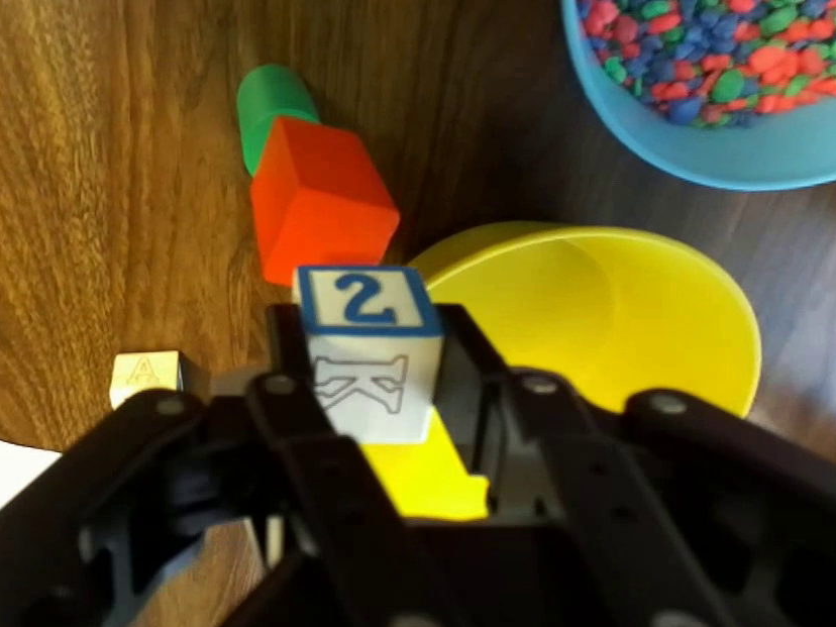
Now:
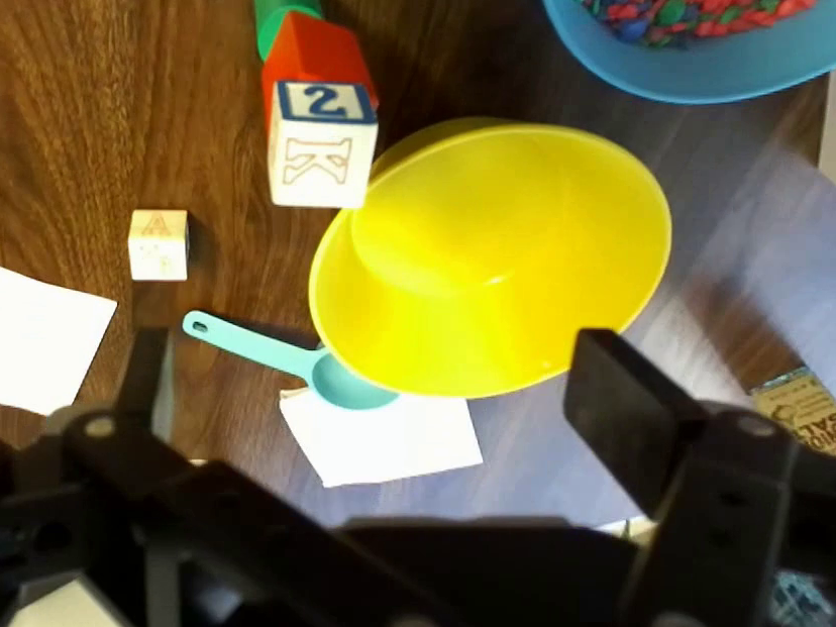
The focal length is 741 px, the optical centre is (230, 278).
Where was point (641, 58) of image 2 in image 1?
[697, 140]
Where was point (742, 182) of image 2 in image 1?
[819, 274]
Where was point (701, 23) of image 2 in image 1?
[763, 98]
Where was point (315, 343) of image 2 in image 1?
hidden
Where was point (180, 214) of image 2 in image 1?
[170, 356]
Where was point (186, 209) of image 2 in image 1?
[177, 350]
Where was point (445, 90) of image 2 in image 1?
[465, 194]
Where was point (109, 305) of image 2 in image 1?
hidden
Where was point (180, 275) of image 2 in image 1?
hidden
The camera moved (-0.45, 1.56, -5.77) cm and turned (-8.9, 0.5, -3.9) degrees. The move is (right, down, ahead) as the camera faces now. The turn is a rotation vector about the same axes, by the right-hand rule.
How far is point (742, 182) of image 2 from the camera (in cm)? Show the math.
Same point in image 1: (819, 274)
Lens distortion: small
Without the rotation = (819, 274) rotated by (8.9, -0.5, 3.9) degrees = (816, 199)
Parallax in x = 816 - 742 = 74 px
Pixels from centre = 816 - 230 = 586 px
Depth = (focal length * move right - pixels from centre * move ahead) / parallax = (741 * (-0.45) - 586 * (-5.77)) / 74 = (-333.45 - (-3381.22)) / 74 = 3047.77 / 74 = 41.2 cm
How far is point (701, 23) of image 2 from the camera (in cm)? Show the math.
Same point in image 1: (763, 98)
Lens distortion: small
Without the rotation = (763, 98) rotated by (8.9, -0.5, 3.9) degrees = (794, 11)
Parallax in x = 794 - 701 = 93 px
Pixels from centre = 794 - 230 = 564 px
Depth = (focal length * move right - pixels from centre * move ahead) / parallax = (741 * (-0.45) - 564 * (-5.77)) / 93 = (-333.45 - (-3254.28)) / 93 = 2920.83 / 93 = 31.4 cm
